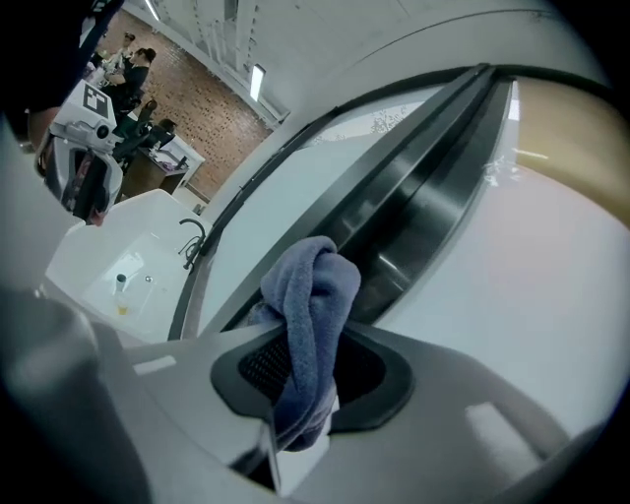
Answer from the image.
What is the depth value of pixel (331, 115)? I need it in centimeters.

Depth: 138.2 centimeters.

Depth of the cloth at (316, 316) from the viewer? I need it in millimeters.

Somewhere near 81 millimeters.

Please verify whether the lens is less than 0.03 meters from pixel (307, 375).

No.

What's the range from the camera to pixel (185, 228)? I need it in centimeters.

About 126.8 centimeters from the camera.

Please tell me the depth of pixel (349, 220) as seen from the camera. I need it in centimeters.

Depth: 19.2 centimeters.

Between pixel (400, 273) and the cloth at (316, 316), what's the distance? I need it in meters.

Around 0.115 meters.

